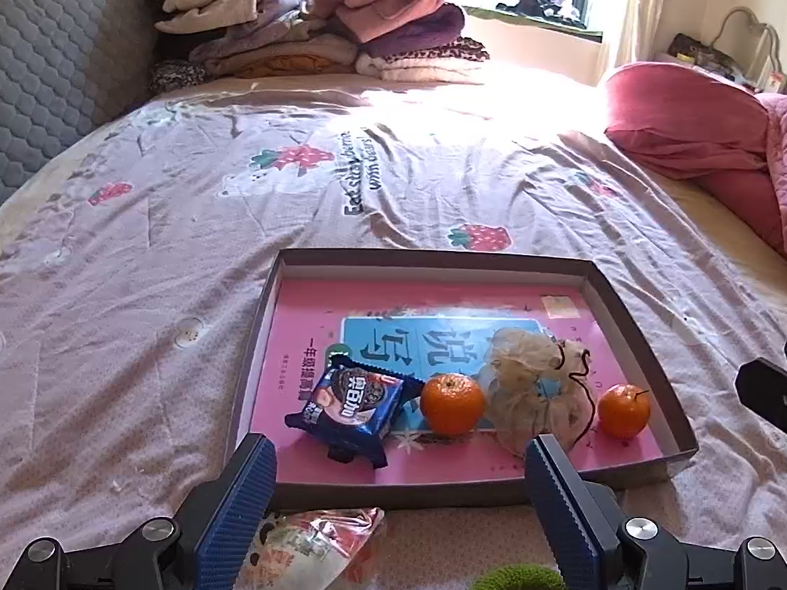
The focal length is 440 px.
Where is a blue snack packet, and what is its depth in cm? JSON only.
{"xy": [354, 404], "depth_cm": 26.0}
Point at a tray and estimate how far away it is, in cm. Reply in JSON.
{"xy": [413, 310], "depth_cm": 36.6}
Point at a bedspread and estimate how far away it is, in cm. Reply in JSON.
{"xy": [65, 407], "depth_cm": 24.5}
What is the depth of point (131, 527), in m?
0.20
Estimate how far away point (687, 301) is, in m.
0.42
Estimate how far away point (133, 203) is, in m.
0.46
